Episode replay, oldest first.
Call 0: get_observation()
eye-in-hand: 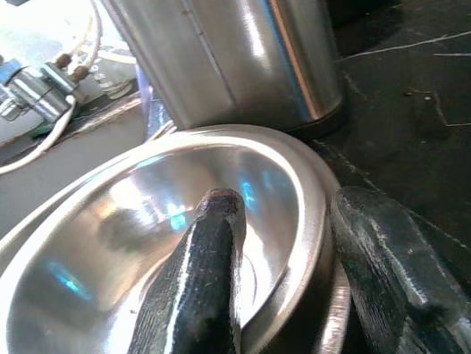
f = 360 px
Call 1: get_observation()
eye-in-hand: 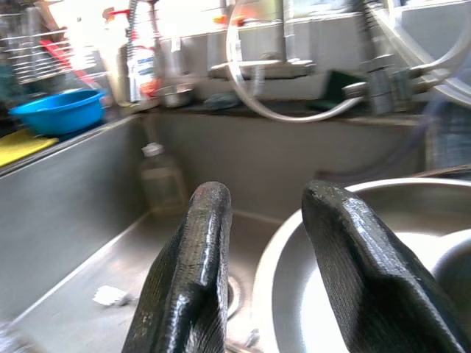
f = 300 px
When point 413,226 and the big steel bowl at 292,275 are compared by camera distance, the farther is point 413,226.
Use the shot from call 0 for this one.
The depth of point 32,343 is 0.125 m.
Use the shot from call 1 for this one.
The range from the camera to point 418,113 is 0.382 m.
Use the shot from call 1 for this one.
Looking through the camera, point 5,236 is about 0.450 m away.
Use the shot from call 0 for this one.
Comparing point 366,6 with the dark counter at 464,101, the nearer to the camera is the dark counter at 464,101.
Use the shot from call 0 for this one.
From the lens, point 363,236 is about 0.073 m away.
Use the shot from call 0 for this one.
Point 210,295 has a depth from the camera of 0.061 m.
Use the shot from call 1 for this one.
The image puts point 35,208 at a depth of 0.477 m.
